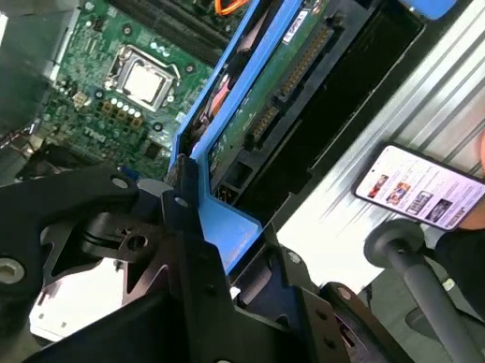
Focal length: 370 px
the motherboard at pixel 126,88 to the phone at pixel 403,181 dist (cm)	36
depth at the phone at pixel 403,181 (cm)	46
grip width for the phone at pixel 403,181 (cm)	8
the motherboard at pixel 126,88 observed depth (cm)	41
